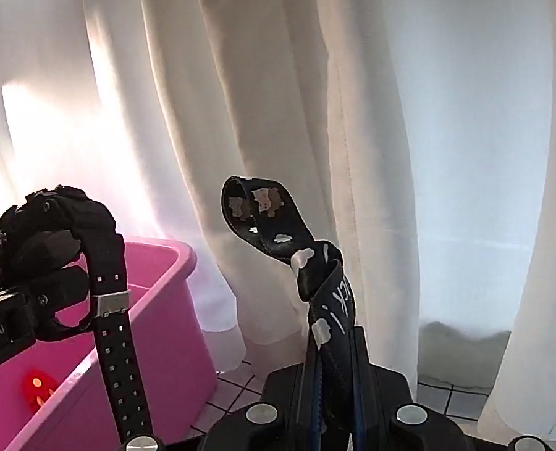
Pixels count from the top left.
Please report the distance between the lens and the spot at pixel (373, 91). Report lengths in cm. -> Approximately 21.0 cm
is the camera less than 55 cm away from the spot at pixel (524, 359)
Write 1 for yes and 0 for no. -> 1
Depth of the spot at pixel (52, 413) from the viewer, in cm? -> Approximately 21.1 cm
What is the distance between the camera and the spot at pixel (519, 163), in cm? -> Approximately 24.0 cm
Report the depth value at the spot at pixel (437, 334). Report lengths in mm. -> Approximately 361 mm
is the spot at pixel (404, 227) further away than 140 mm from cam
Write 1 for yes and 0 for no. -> 1
